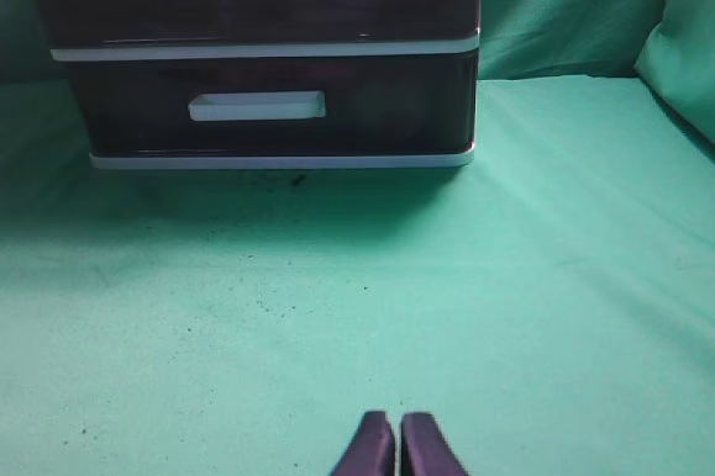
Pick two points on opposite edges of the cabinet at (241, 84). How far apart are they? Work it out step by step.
Real size: about 32.0 cm
Edges: (69, 84), (476, 84)
Size in the image = 476 - 69 = 407 px
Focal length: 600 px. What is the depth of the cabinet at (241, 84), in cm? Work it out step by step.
Depth = focal length * real size / size in the image = 600 * 32.0 / 407 = 47.2 cm
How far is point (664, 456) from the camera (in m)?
0.26
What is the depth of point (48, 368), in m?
0.33
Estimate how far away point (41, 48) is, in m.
0.68
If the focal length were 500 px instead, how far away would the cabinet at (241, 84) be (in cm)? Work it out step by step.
Depth = focal length * real size / size in the image = 500 * 32.0 / 407 = 39.3 cm
